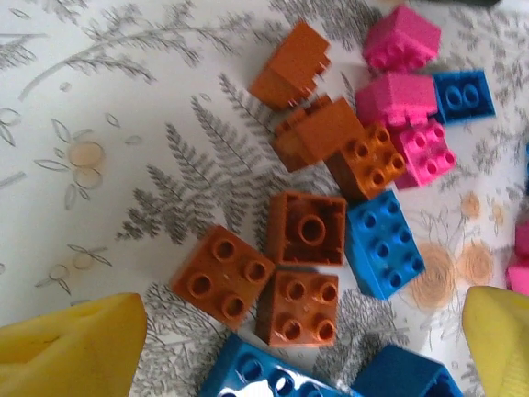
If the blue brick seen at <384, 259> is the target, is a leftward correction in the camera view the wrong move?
yes
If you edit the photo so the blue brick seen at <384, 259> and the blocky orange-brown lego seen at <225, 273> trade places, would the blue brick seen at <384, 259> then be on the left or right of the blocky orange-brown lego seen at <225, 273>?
left
